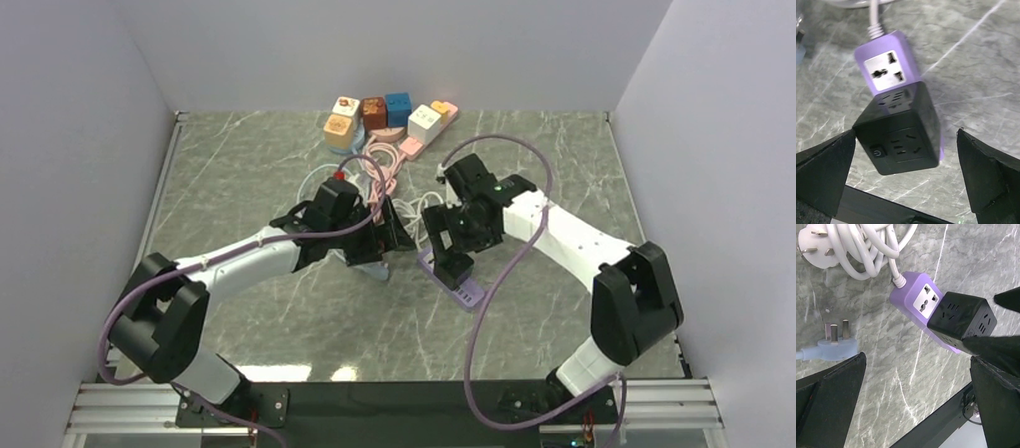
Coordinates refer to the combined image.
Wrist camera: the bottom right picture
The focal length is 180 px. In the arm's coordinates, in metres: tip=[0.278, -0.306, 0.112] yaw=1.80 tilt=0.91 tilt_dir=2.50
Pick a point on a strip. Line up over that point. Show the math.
Strip: at (916, 301)
Where the gripper would land: (861, 331)
Offset right in the image ~ 0.057 m
Offset up in the image ~ 0.034 m
Image right, in the arm's axes = (cos(yaw), sin(yaw)) = (cos(1.80), sin(1.80)) = (-0.227, 0.974)
Image up, in the arm's axes = (-sin(yaw), cos(yaw)) = (-0.974, -0.227)
Move = offset right * image right + offset up * image up = 0.057 * (-0.227, 0.974) + 0.034 * (-0.974, -0.227) = (-0.046, 0.048) m
Target = tip + move = (0.278, -0.306) + (-0.046, 0.048) = (0.232, -0.258) m
Distance to move = sqrt((-0.046)**2 + 0.048**2) = 0.066 m
Lined up before the move (within 0.02 m)? 0.066 >= 0.02, so no
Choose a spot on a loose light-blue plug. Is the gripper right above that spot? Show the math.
Loose light-blue plug: at (832, 345)
Where the gripper would land: (861, 331)
Offset right in the image ~ -0.042 m
Offset up in the image ~ 0.003 m
Image right, in the arm's axes = (cos(yaw), sin(yaw)) = (cos(1.80), sin(1.80)) = (-0.227, 0.974)
Image up, in the arm's axes = (-sin(yaw), cos(yaw)) = (-0.974, -0.227)
Move = offset right * image right + offset up * image up = -0.042 * (-0.227, 0.974) + 0.003 * (-0.974, -0.227) = (0.007, -0.042) m
Target = tip + move = (0.278, -0.306) + (0.007, -0.042) = (0.285, -0.348) m
Distance to move = sqrt(0.007**2 + (-0.042)**2) = 0.043 m
Lined up (within 0.02 m)? 0.043 >= 0.02, so no
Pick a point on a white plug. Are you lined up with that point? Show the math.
White plug: at (815, 244)
Where the gripper would land: (861, 331)
Offset right in the image ~ -0.038 m
Offset up in the image ~ 0.089 m
Image right, in the arm's axes = (cos(yaw), sin(yaw)) = (cos(1.80), sin(1.80)) = (-0.227, 0.974)
Image up, in the arm's axes = (-sin(yaw), cos(yaw)) = (-0.974, -0.227)
Move = offset right * image right + offset up * image up = -0.038 * (-0.227, 0.974) + 0.089 * (-0.974, -0.227) = (-0.078, -0.057) m
Target = tip + move = (0.278, -0.306) + (-0.078, -0.057) = (0.200, -0.363) m
Distance to move = sqrt((-0.078)**2 + (-0.057)**2) = 0.097 m
Lined up (within 0.02 m)? 0.097 >= 0.02, so no
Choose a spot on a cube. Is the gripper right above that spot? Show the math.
Cube: at (965, 319)
Where the gripper would land: (861, 331)
Offset right in the image ~ 0.090 m
Offset up in the image ~ 0.014 m
Image right, in the arm's axes = (cos(yaw), sin(yaw)) = (cos(1.80), sin(1.80)) = (-0.227, 0.974)
Image up, in the arm's axes = (-sin(yaw), cos(yaw)) = (-0.974, -0.227)
Move = offset right * image right + offset up * image up = 0.090 * (-0.227, 0.974) + 0.014 * (-0.974, -0.227) = (-0.034, 0.084) m
Target = tip + move = (0.278, -0.306) + (-0.034, 0.084) = (0.244, -0.222) m
Distance to move = sqrt((-0.034)**2 + 0.084**2) = 0.091 m
Lined up (within 0.02 m)? 0.091 >= 0.02, so no
